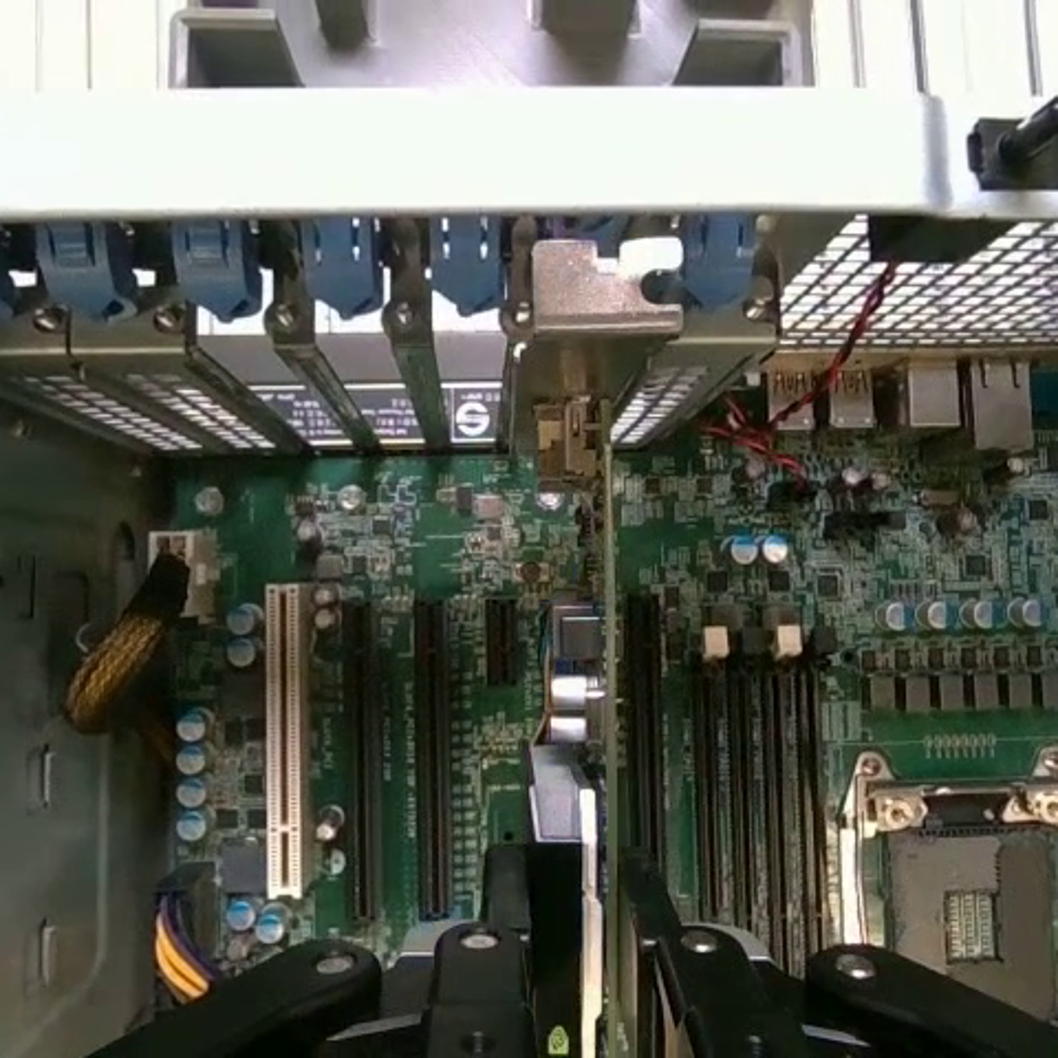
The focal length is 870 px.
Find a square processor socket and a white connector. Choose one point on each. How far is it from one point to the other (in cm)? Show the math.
Square processor socket: at (979, 880), depth ≈ 25.2 cm
White connector: at (285, 730), depth ≈ 24.2 cm
Difference across the image ≈ 20.6 cm
Depth difference = 25.2 − 24.2 = 1.0 cm
Straight-line distance = √(difference across the image² + depth difference²) = √(20.6² + 1.0²) = 20.6 cm
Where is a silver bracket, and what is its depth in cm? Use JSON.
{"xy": [596, 309], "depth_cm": 14.1}
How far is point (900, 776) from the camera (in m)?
0.256
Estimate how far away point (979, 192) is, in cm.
11.2
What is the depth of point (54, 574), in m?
0.199
